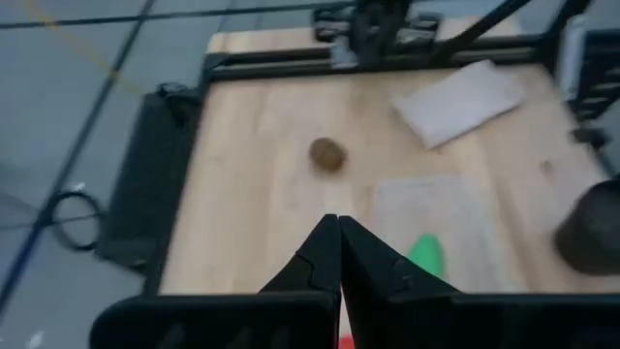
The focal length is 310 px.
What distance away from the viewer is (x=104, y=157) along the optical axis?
176.5 centimetres

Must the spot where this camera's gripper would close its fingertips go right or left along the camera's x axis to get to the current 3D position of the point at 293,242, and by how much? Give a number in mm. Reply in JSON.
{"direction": "left", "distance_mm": 41}

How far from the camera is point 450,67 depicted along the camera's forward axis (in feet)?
2.246

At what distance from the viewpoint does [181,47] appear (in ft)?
7.501

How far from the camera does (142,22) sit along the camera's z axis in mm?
2488

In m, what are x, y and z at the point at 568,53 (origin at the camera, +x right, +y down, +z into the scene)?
(0.500, -0.242, 0.606)

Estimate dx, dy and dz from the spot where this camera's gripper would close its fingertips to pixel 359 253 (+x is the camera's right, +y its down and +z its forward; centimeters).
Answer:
(0.2, 0.0, -3.2)

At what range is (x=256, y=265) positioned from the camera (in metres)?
0.488

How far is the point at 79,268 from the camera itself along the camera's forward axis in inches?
55.30

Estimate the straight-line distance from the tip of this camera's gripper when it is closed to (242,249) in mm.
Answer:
422

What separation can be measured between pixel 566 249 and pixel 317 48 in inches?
23.97

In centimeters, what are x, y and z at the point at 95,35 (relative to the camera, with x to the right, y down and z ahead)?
(-168.6, -110.4, 240.8)

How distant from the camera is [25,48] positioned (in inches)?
92.93

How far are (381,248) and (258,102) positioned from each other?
637 millimetres

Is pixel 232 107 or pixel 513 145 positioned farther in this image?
pixel 232 107

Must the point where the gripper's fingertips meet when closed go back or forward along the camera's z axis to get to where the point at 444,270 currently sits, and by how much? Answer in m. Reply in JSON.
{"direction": "forward", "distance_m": 0.354}

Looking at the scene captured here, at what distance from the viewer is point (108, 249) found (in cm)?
83.9

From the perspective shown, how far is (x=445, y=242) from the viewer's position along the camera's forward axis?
0.486 metres

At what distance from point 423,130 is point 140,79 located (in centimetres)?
215.1

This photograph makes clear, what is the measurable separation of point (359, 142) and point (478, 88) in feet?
0.886

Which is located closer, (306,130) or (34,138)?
(306,130)

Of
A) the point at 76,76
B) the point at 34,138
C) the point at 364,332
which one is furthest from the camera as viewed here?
the point at 76,76

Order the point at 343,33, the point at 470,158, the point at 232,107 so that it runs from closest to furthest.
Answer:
the point at 343,33 < the point at 470,158 < the point at 232,107

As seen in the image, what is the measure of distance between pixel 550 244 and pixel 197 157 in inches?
24.33

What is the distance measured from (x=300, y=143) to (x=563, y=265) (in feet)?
1.517

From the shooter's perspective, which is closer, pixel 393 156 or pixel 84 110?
pixel 393 156

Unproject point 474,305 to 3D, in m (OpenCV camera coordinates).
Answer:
(0.018, 0.014, 0.035)
